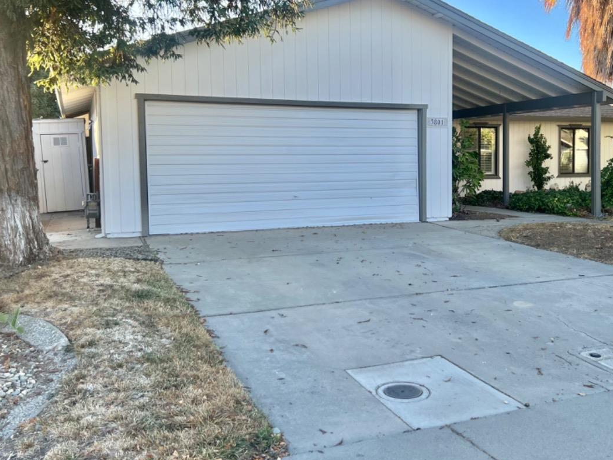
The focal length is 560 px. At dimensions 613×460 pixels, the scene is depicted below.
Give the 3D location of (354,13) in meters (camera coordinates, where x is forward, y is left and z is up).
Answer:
(11.00, -0.96, 4.35)

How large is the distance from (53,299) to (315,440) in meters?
3.41

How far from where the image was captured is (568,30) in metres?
13.4

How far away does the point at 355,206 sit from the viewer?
11.7 meters

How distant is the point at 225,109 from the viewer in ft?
34.7

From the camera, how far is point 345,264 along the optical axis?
306 inches

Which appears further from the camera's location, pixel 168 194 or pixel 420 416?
pixel 168 194

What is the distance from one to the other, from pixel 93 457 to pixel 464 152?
11.4 metres

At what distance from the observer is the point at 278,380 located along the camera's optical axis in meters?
4.03

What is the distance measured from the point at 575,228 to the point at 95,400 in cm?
963

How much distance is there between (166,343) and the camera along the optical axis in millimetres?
4578

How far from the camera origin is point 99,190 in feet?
39.8

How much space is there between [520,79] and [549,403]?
10704 millimetres

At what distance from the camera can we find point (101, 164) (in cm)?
995

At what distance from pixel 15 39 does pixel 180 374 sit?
4973mm

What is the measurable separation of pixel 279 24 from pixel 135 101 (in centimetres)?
286

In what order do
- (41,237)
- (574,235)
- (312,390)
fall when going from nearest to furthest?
(312,390)
(41,237)
(574,235)

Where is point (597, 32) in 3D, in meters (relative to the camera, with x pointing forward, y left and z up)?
(12.35, -6.76, 4.59)

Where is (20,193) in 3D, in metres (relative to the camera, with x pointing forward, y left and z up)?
(6.90, 3.38, 0.45)

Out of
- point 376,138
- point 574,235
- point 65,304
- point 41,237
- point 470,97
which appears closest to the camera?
point 65,304

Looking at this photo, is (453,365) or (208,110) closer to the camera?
(453,365)

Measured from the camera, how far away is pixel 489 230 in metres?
10.8

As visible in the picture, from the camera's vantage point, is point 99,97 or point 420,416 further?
point 99,97
